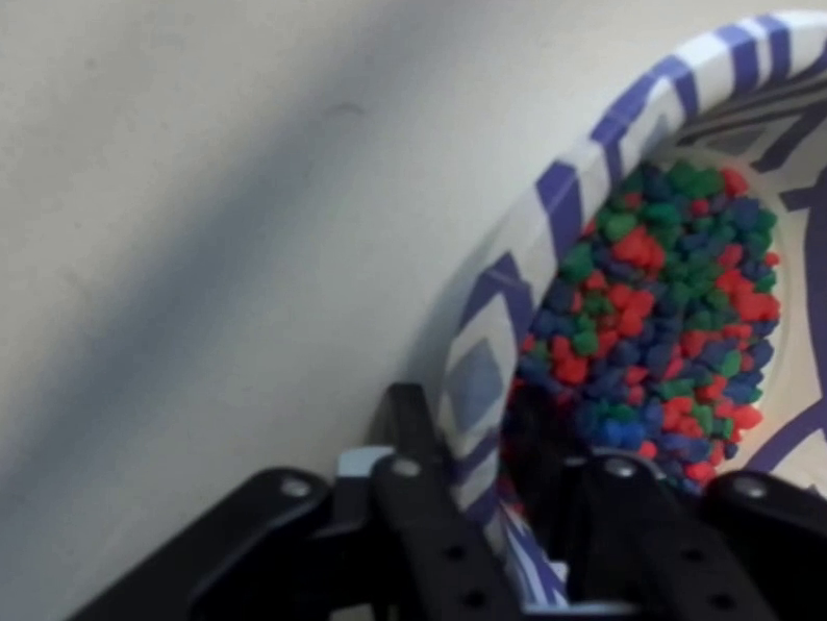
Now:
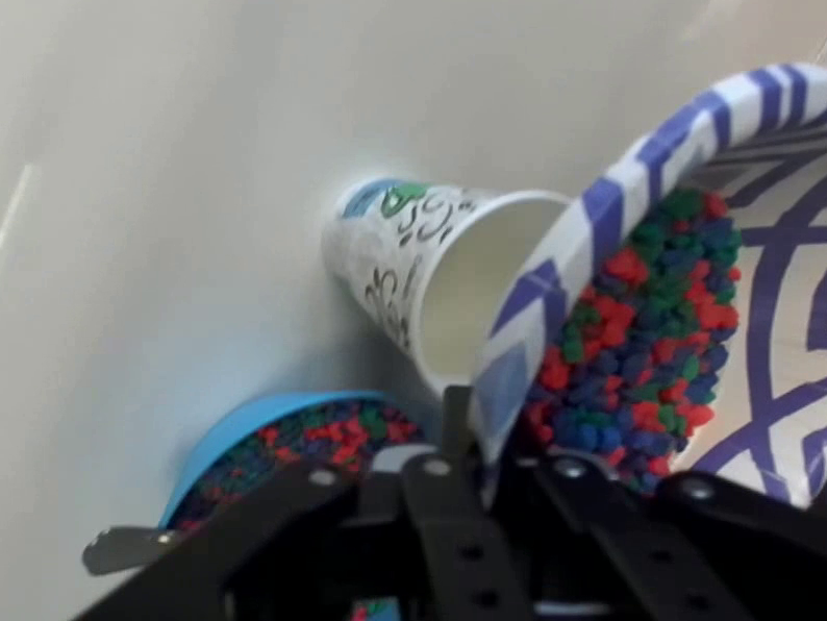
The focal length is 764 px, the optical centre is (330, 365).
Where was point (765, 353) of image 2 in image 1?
moved
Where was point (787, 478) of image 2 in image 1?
moved
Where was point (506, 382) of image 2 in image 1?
moved
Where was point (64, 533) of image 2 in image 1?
out of view
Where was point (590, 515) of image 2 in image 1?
on the gripper
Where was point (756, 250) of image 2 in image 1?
moved
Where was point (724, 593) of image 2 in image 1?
on the gripper
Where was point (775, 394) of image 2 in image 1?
moved
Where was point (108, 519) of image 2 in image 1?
out of view
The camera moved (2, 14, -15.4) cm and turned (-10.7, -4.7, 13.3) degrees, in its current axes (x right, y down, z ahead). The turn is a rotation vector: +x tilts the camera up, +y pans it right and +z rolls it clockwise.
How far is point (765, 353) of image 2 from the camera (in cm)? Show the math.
In image 1: it moved, so can't triangulate
Depth by eye ≈ 20.1 cm
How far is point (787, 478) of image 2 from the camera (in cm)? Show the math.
In image 1: it moved, so can't triangulate
Depth by eye ≈ 20.4 cm
